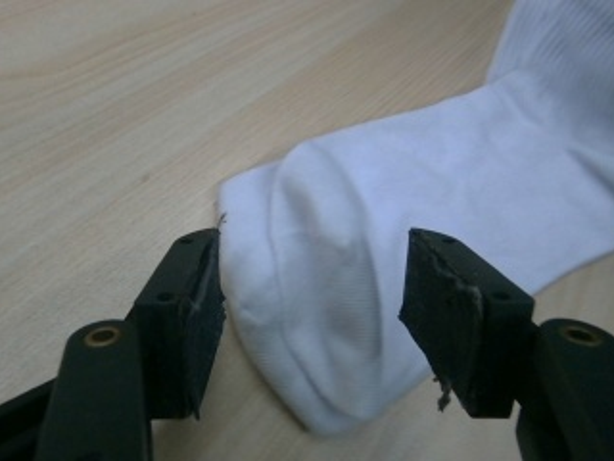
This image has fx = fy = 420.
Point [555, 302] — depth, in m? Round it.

0.16 m.

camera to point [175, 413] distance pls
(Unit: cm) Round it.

7 cm.

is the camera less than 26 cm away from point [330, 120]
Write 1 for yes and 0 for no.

1

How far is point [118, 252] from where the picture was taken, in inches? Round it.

5 in.

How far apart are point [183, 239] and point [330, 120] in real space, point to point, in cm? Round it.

9 cm.

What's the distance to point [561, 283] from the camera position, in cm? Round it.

16 cm.

